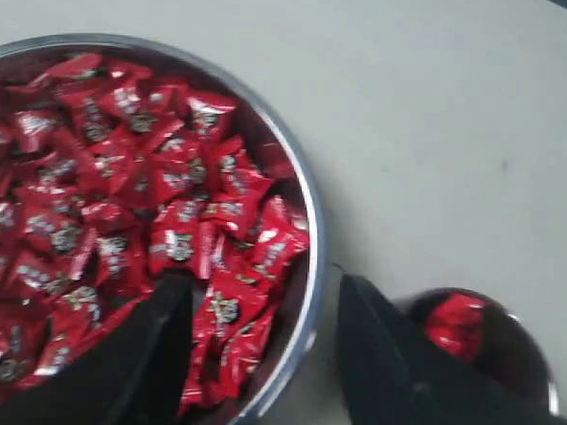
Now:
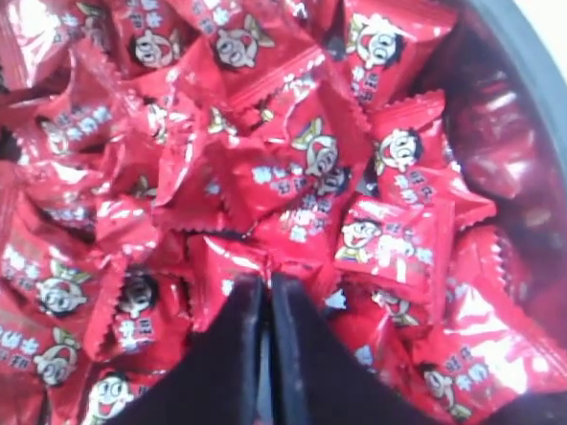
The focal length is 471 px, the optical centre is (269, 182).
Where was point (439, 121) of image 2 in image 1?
[243, 149]
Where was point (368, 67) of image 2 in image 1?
[205, 127]
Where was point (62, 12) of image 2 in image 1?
[46, 118]
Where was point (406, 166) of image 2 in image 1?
[231, 169]
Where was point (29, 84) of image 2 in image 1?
[33, 151]
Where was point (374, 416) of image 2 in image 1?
on the gripper
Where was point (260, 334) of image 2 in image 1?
on the gripper
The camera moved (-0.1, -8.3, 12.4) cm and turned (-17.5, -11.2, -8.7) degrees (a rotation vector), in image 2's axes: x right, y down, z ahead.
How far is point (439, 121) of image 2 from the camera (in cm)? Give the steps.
In image 1: (243, 149)
Lens distortion: small
Corrected for the turn = (243, 149) rotated by (17.5, 11.2, 8.7) degrees = (355, -1)
Parallax in y = -1 - 121 = -122 px
Pixels from centre = -1 - 182 = -183 px
Depth = (focal length * move down - pixels from centre * move ahead) / parallax = (471 * (-8.3) - (-183) * 12.4) / (-122) = (-3909.3 - (-2269.2)) / (-122) = -1640.1 / (-122) = 13.4 cm
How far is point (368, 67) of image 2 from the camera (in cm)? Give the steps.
In image 1: (205, 127)
Lens distortion: small
Corrected for the turn = (205, 127) rotated by (17.5, 11.2, 8.7) degrees = (318, -31)
Parallax in y = -31 - 67 = -98 px
Pixels from centre = -31 - 182 = -213 px
Depth = (focal length * move down - pixels from centre * move ahead) / parallax = (471 * (-8.3) - (-213) * 12.4) / (-98) = (-3909.3 - (-2641.2)) / (-98) = -1268.1 / (-98) = 12.9 cm
